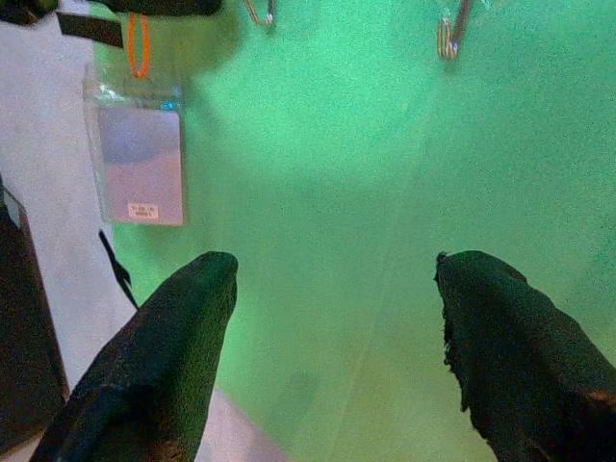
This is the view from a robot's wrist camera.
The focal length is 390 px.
Prompt: Which is nearer to us in this shot, pixel x=593, y=235 or the green board at pixel x=327, y=192?
Response: pixel x=593, y=235

Prompt: Find out if pixel x=559, y=18 is farther than 0.2 m from the camera
(Y/N)
Response: N.

Prompt: Checking: how far is pixel x=527, y=423 from my camera right now? (in meters) Number only.
Response: 0.065

Prompt: Find the depth of pixel x=491, y=410. (in meters) Number only.
Response: 0.075

